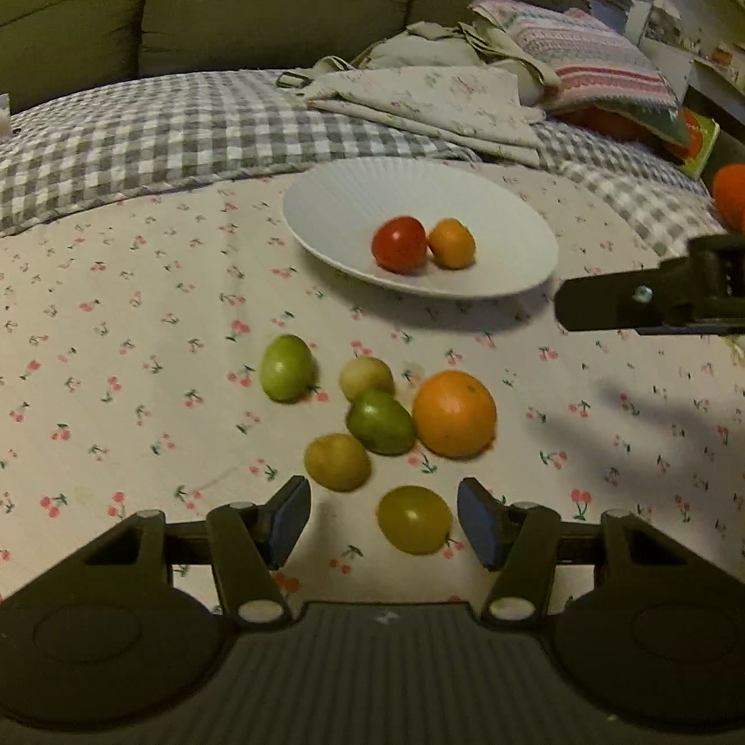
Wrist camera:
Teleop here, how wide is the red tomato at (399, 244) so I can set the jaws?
Approximately 37 millimeters

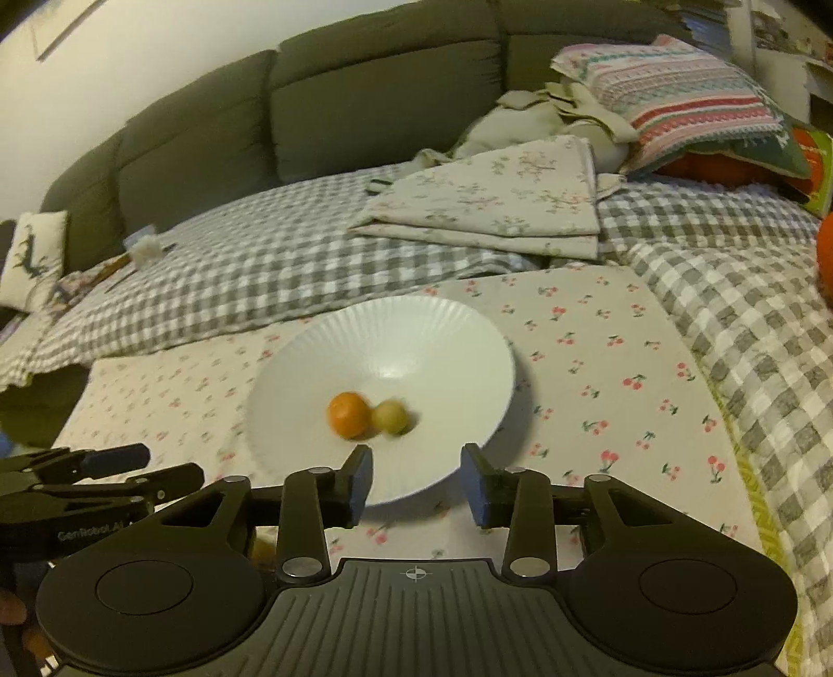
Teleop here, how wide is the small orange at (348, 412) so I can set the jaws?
Approximately 33 millimeters

